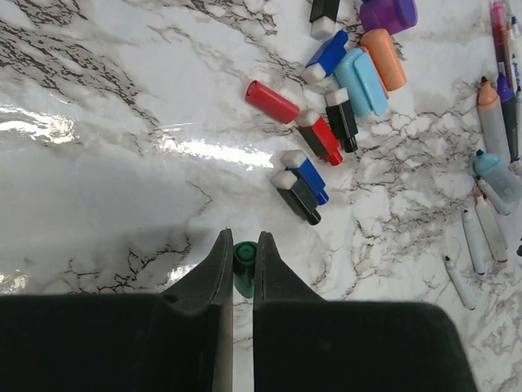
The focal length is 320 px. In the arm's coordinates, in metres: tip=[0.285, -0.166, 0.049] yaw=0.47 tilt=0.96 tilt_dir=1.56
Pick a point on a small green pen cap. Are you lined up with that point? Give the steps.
Small green pen cap: pixel (244, 263)
Going straight down, the gripper lands at: (219, 231)
Offset right in the picture ≈ -0.013 m (measured in the arm's xy plane; from this camera angle, the point appears right of the landing spot)
Offset up in the picture ≈ -0.006 m
Picture right, in the arm's axes = (cos(yaw), sin(yaw)) = (cos(0.47), sin(0.47)) = (0.892, 0.453)
Picture up, in the arm's axes = (-sin(yaw), cos(yaw)) = (-0.453, 0.892)
Move = offset right × picture right + offset up × picture up = -0.013 × (0.892, 0.453) + (-0.006) × (-0.453, 0.892) = (-0.009, -0.011) m
New position = tip + move = (0.285, -0.166) + (-0.009, -0.011) = (0.276, -0.177) m
Length of the move = √((-0.009)² + (-0.011)²) = 0.014 m
Lined up (within 0.02 m)? 0.014 < 0.02, so yes
